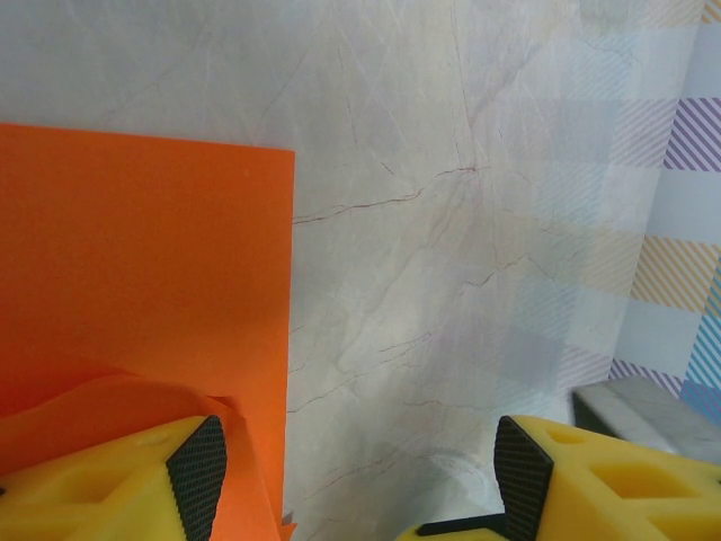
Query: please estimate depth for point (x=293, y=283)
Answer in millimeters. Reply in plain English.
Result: Around 107 mm.
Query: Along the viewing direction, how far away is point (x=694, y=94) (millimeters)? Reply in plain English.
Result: I'd estimate 523 mm.
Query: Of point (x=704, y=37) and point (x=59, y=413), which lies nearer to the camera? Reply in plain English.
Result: Point (x=59, y=413), it seems.
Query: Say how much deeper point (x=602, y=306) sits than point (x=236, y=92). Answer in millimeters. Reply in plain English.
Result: I'd say 333 mm.
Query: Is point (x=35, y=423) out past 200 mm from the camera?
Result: nope
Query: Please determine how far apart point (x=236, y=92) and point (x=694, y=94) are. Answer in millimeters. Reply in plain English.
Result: Around 639 mm.
